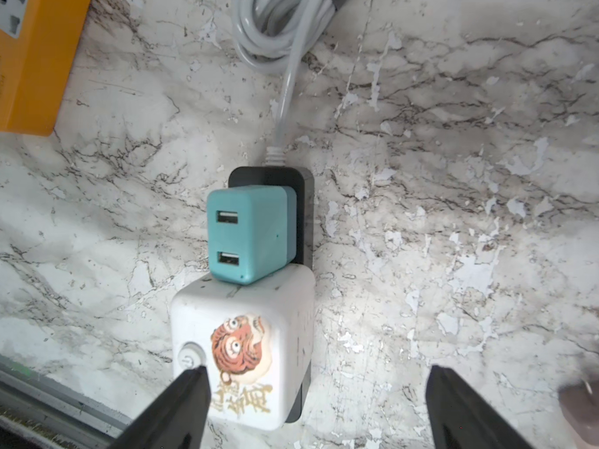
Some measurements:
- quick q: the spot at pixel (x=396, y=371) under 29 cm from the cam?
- Yes
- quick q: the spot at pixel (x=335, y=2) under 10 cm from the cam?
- No
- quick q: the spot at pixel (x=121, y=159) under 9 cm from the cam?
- No
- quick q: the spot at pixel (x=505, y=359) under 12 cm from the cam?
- No
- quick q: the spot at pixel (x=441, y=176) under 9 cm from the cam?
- No
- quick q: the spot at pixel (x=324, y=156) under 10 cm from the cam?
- No
